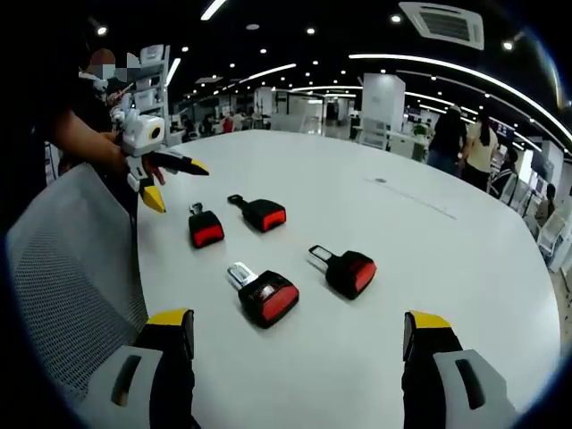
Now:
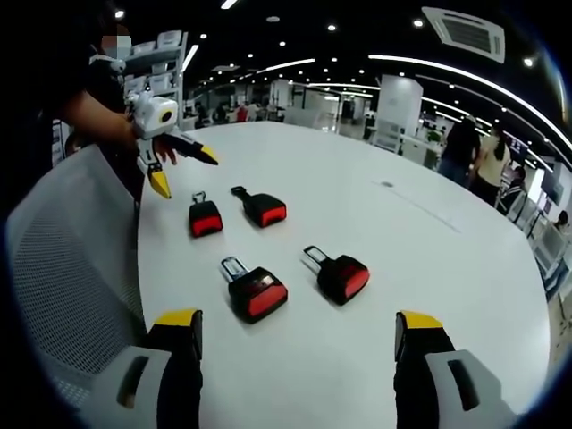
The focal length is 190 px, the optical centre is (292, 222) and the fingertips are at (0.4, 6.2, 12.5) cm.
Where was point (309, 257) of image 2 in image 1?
[315, 257]
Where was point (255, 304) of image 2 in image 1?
[268, 308]
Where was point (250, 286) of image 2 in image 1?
[261, 290]
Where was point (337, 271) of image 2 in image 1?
[344, 267]
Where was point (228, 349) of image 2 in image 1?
[244, 355]
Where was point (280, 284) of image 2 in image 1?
[290, 285]
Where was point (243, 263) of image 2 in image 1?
[250, 268]
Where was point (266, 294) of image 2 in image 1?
[278, 296]
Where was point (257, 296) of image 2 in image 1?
[269, 299]
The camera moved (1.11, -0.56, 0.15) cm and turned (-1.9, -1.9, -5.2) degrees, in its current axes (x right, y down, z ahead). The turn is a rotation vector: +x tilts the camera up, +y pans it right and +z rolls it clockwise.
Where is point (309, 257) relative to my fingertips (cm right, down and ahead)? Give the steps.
Same point in image 1: (315, 257)
Lens distortion: small
Without the rotation = (315, 257) rotated by (1.9, 1.9, 5.2) degrees = (318, 253)
Disparity in x = 318 − 309 = 9 px, too small to triangulate
Depth ≈ 24.3 cm
Right of the camera ≈ 2.3 cm
Down from the camera ≈ 4.6 cm
From the fingertips = (right, down, depth) − fingertips = (2.3, 4.6, 24.3) − (0.4, 6.2, 12.5) = (1.9, -1.6, 11.8) cm
Is that point where the fingertips would close? no
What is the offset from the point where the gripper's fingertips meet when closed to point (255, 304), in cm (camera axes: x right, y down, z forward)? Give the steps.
Same point in image 1: (268, 308)
Lens distortion: too large to triangulate
Depth ≈ 16.5 cm
Right of the camera ≈ -3.5 cm
Down from the camera ≈ 7.7 cm
From the fingertips = (right, down, depth) − fingertips = (-3.5, 7.7, 16.5) − (0.4, 6.2, 12.5) = (-3.9, 1.5, 4.0) cm
Is that point where the fingertips would close? no
